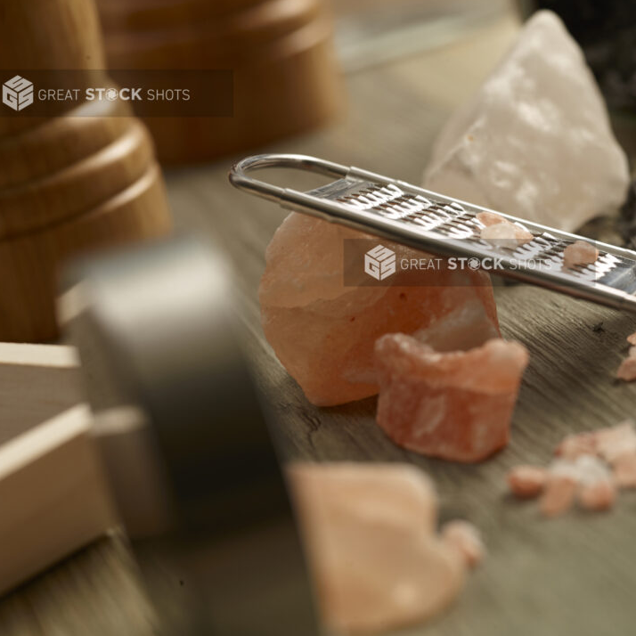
- Work out how far the large pink salt chunk @ x=355, y=313 is from the camera's viewpoint.
- 37.6 centimetres
- What is the distance between the camera and the small pink salt chunk @ x=447, y=395?
- 34.9 centimetres
- How far from the camera would you say the metal grater @ x=464, y=238 is?
- 37.2 centimetres
- Distance between the small pink salt chunk @ x=447, y=395 and the metal grater @ x=464, y=238 please
- 4.3 centimetres
- please estimate depth for the white salt rock @ x=535, y=136
- 45.2 centimetres
- Between the spot at x=616, y=60 and the spot at x=199, y=528, what's closest to the camera?
- the spot at x=199, y=528
- How distant is the white salt rock @ x=535, y=136 from the spot at x=199, y=528?
- 20.2 centimetres
- Is the spot at x=457, y=519 nearer than 10 centimetres to the camera or not? Return a boolean.
- false
